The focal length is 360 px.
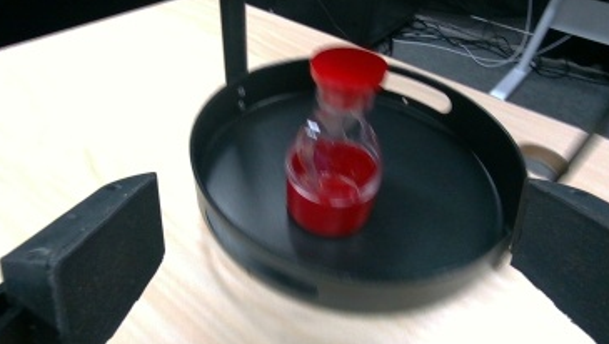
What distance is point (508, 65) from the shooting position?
5.949 ft

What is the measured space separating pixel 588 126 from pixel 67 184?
1819 millimetres

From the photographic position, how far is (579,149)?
0.605 ft

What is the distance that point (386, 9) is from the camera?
170.7cm

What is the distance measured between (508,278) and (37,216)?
328mm

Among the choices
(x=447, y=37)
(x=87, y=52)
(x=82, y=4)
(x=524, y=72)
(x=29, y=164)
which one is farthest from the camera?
(x=447, y=37)

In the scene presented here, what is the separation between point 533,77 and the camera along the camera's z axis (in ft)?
5.705

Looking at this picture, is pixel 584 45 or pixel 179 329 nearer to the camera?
pixel 179 329

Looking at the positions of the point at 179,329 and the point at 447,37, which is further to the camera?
the point at 447,37

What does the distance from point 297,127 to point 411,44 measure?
5.939 ft

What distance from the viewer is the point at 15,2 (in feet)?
2.680

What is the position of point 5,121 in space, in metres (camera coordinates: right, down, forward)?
(-0.273, -0.047, 0.326)

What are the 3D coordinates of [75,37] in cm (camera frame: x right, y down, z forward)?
(-28.7, -16.9, 44.6)

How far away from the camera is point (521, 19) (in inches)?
71.13

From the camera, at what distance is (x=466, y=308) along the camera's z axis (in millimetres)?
227

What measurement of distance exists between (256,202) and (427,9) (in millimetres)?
2171

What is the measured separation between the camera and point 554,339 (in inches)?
8.51

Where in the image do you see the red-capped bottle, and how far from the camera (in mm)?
[334,156], 222 mm
